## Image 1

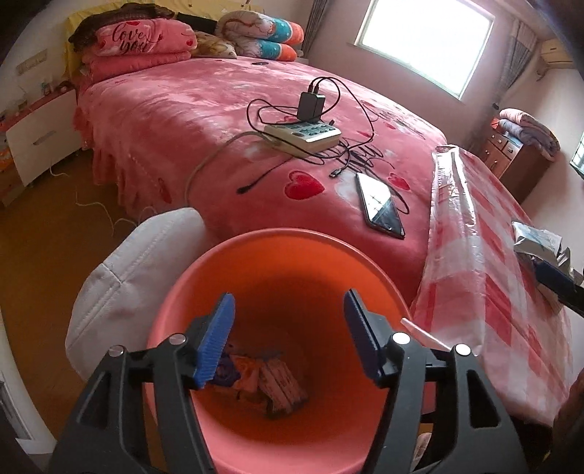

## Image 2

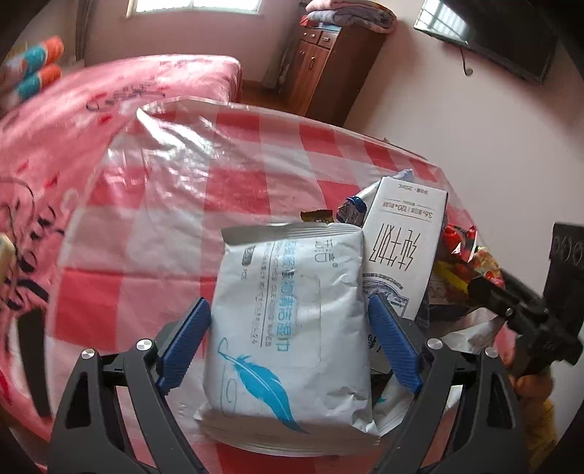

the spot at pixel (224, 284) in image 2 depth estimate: 0.119 m
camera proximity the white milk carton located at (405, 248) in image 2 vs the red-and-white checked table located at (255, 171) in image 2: the white milk carton
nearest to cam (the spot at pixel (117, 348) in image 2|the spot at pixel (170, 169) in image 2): the spot at pixel (117, 348) in image 2
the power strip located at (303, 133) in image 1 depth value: 0.367 m
